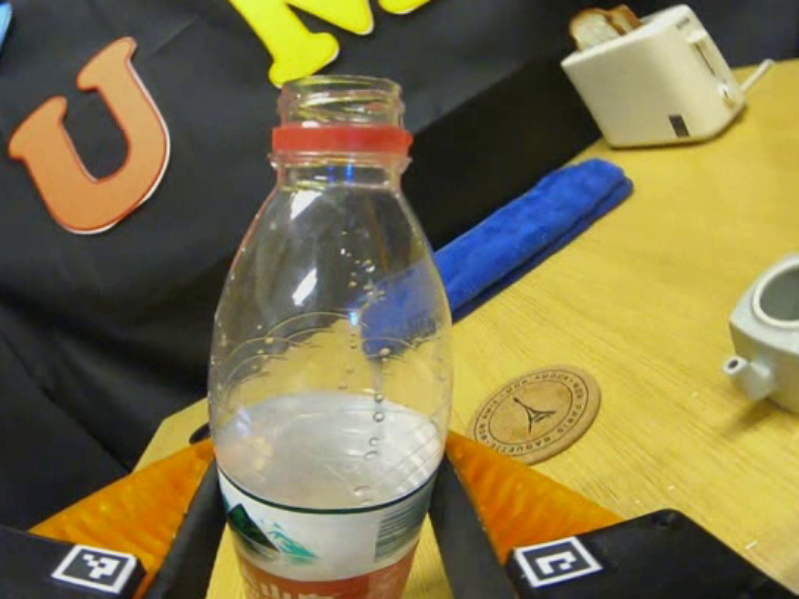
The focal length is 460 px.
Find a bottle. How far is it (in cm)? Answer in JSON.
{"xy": [331, 325], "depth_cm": 9.1}
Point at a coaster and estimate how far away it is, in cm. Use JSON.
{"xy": [515, 431], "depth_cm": 25.6}
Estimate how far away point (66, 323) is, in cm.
65.2
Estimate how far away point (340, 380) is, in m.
0.091
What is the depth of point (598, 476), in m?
0.184
